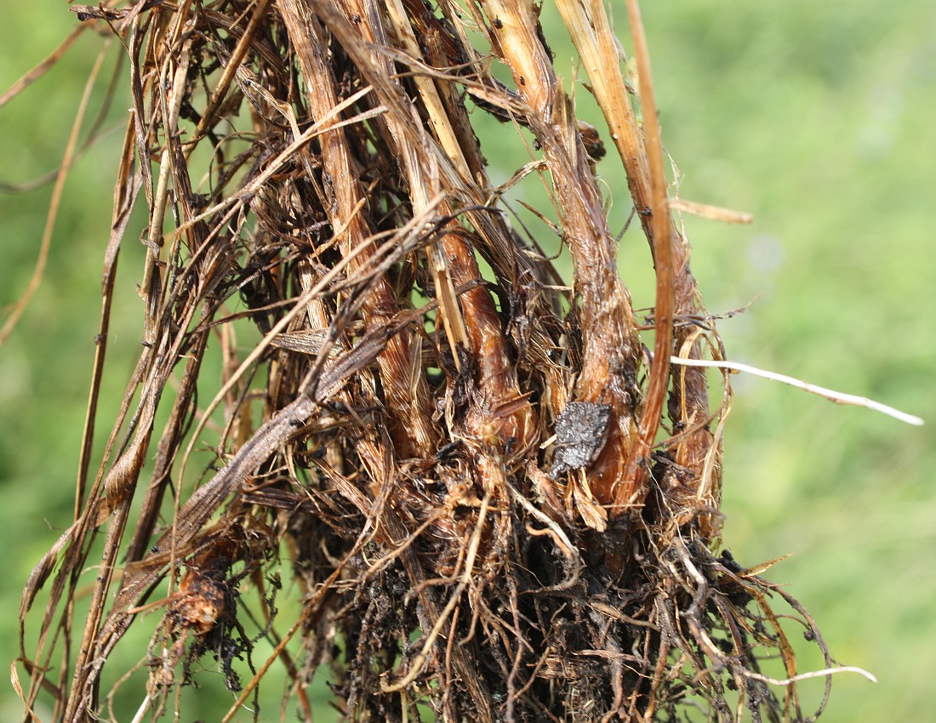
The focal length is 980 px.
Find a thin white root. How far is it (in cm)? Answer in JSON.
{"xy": [806, 386], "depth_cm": 13.0}
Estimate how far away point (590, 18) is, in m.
0.133
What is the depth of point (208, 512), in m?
0.137
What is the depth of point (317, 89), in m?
0.133
